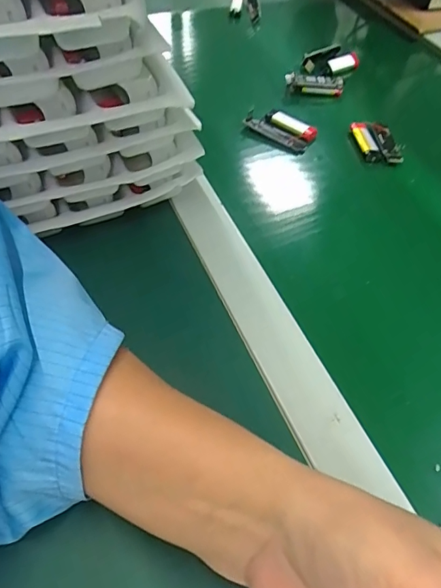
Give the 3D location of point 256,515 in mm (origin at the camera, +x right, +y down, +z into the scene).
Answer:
(14, 86, 178)

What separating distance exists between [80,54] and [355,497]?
257 millimetres

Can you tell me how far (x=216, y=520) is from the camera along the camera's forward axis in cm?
18.4

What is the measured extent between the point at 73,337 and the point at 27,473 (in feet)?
0.203

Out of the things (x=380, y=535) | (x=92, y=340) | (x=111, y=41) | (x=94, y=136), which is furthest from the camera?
(x=94, y=136)

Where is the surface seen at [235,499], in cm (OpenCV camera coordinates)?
(0.6, 8.1, 18.1)

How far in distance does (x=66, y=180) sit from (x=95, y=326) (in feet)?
0.470

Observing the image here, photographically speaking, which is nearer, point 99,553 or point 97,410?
point 97,410

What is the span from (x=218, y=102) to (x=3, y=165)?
1.935 ft

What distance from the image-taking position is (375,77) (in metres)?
0.751

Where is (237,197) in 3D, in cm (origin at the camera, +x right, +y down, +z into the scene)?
(2.8, -15.9, 75.3)

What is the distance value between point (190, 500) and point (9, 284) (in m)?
0.120

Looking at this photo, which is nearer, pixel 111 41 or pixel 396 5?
pixel 111 41

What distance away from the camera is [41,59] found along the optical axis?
0.249m

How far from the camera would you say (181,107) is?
0.947ft

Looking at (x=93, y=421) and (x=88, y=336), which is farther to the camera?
(x=88, y=336)

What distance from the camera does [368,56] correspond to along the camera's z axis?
2.448 feet

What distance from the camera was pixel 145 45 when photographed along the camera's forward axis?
0.838ft

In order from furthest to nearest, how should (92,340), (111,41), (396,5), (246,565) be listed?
(396,5), (111,41), (92,340), (246,565)

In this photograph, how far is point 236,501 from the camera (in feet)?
0.595

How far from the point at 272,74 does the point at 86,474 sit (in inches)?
31.06

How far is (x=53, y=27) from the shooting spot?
0.225 meters

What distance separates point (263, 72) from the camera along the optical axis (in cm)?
79.8
